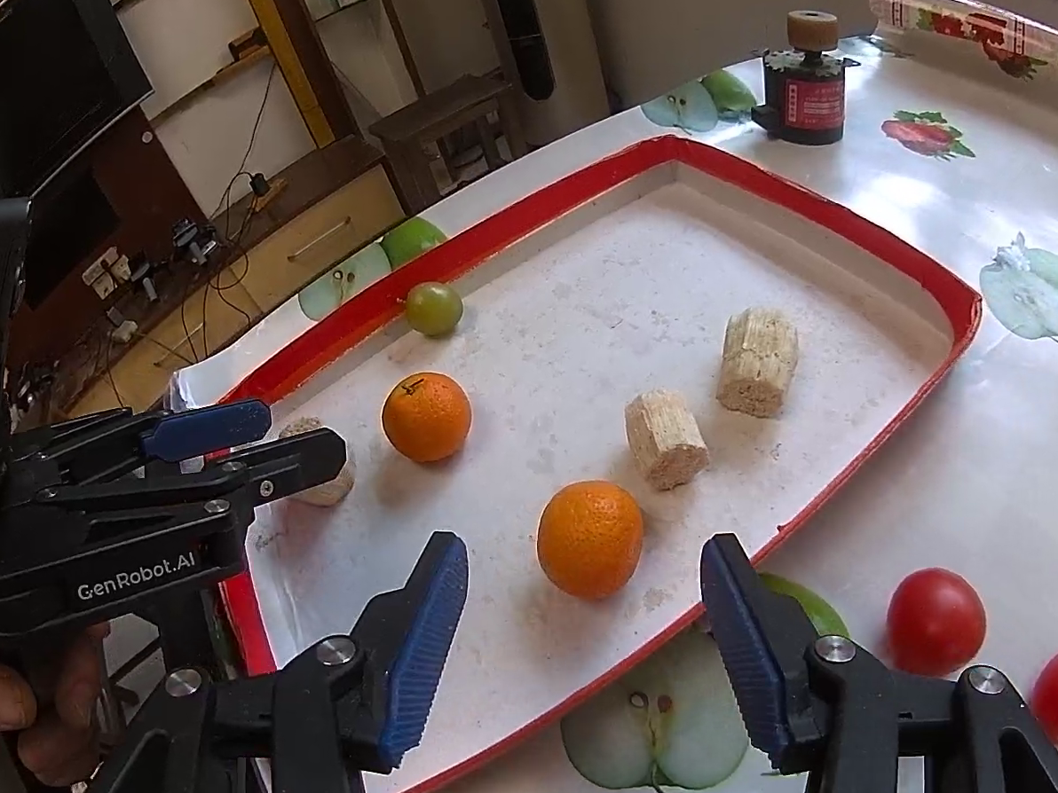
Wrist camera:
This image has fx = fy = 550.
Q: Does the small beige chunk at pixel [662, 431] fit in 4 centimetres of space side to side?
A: yes
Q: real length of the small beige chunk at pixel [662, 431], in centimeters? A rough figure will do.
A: 3 centimetres end to end.
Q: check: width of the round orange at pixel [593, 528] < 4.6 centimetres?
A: yes
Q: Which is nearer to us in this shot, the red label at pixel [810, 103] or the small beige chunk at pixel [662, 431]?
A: The small beige chunk.
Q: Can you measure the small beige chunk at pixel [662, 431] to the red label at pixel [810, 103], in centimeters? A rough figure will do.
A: Straight line: 27 centimetres.
